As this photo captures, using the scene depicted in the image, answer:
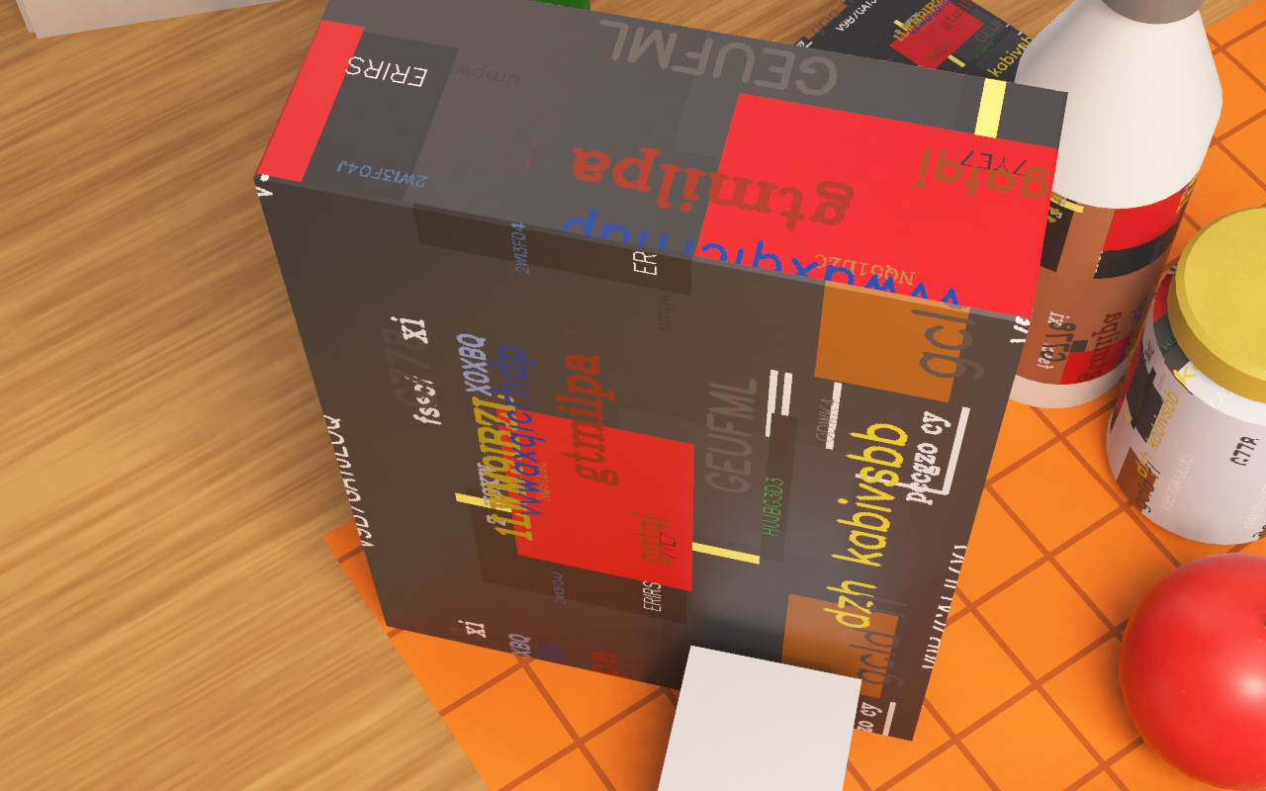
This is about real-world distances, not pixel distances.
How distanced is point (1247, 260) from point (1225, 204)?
5.46 inches

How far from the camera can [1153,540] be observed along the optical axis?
2.035 feet

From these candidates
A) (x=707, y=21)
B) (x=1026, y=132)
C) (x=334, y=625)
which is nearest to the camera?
(x=1026, y=132)

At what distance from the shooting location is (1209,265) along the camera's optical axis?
0.555 meters

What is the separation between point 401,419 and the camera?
19.34 inches

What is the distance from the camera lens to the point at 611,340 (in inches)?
17.16

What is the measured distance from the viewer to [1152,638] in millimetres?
550

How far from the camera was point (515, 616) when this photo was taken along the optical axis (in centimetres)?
57.8

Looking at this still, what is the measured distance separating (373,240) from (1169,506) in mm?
293

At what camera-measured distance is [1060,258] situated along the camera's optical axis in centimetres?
57.7

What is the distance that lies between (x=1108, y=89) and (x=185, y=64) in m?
0.359

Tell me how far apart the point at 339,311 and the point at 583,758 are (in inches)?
7.53

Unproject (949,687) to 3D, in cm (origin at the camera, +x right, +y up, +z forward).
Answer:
(9.6, -8.8, 59.6)

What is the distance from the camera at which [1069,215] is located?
56.0cm

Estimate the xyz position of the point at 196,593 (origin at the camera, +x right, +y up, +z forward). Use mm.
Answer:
(-137, -62, 617)

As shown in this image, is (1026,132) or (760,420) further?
(760,420)

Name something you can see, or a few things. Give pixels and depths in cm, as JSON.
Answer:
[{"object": "box", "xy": [658, 330], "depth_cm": 42.8}]
